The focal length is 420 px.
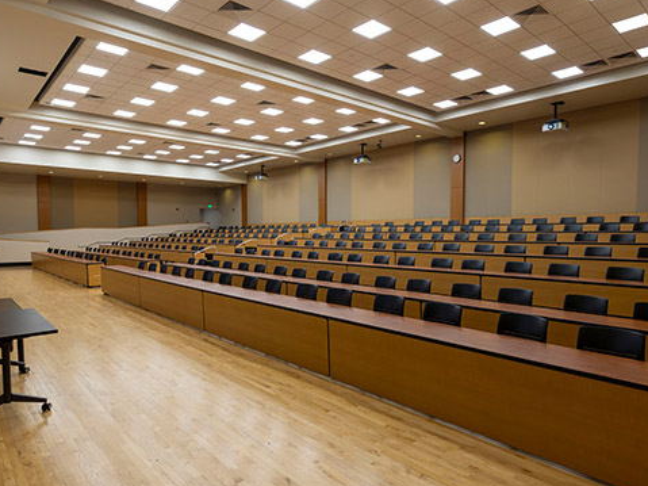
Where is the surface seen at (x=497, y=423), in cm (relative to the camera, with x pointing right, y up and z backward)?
(111, -115, -268)

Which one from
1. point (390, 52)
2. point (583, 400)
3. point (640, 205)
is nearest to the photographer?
point (583, 400)

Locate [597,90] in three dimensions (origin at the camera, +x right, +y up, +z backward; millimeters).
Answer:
(5761, 3216, -9084)

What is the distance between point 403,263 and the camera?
23.0ft

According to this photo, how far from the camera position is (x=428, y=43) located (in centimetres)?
705

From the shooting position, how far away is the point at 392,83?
8.94m

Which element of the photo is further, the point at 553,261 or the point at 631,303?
the point at 553,261

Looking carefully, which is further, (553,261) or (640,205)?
(640,205)

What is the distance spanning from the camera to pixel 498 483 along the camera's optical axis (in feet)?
7.49

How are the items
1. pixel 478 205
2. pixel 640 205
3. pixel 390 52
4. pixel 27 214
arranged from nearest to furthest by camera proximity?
pixel 390 52, pixel 640 205, pixel 478 205, pixel 27 214

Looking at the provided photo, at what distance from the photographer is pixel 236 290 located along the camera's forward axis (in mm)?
5537

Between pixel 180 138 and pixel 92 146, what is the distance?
166 inches

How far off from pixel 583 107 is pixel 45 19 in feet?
36.9

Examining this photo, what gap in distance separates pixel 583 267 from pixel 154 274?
683cm

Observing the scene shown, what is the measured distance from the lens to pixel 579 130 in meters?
10.8

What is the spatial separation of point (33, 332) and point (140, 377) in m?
1.20

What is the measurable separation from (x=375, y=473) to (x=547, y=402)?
1.08 m

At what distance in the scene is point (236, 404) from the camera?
335 cm

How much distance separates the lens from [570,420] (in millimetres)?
2353

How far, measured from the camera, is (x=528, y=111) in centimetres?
1072

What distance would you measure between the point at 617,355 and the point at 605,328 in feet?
0.62

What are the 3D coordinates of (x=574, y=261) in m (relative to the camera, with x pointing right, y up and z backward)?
(3.52, -0.27, -5.98)
